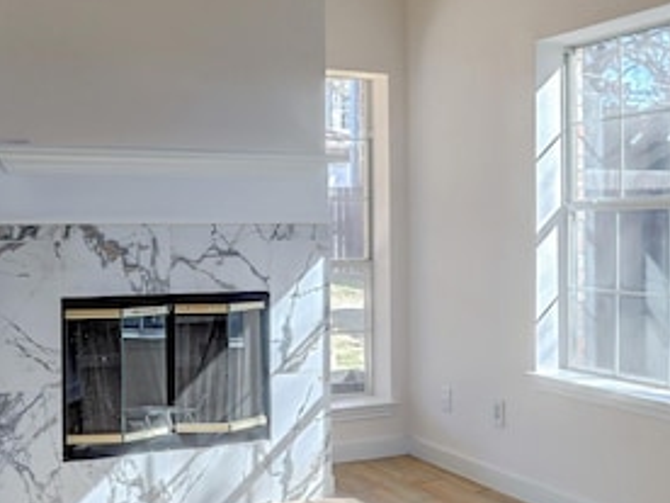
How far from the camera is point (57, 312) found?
3.76 metres

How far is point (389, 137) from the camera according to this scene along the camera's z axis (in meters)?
5.01

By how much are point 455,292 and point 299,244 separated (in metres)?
0.93

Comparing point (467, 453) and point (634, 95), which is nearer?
point (634, 95)

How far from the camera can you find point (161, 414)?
3999 mm

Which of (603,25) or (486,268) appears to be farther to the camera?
(486,268)

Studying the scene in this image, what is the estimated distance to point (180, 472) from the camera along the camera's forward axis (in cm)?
401

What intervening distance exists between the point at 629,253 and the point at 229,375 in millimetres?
1796

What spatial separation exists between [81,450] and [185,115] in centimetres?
149

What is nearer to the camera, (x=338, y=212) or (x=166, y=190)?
(x=166, y=190)

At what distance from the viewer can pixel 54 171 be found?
3659mm

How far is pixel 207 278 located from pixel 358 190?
4.37 feet

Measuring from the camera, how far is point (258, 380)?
165 inches

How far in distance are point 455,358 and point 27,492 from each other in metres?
2.19

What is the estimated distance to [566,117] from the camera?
4.20 metres

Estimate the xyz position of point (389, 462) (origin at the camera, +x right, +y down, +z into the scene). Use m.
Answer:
(0.28, 1.12, 4.94)

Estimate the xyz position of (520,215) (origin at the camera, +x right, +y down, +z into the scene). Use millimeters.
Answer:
(844, -169, 4300)

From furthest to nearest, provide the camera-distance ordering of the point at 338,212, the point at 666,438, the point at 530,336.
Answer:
the point at 338,212
the point at 530,336
the point at 666,438

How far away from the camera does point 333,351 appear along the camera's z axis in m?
5.07

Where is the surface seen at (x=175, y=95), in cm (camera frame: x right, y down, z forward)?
(-69, -67, 389)

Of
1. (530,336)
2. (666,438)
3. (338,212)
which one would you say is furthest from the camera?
(338,212)

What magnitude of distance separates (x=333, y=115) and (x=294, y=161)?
0.95 metres

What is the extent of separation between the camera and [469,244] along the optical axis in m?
4.63
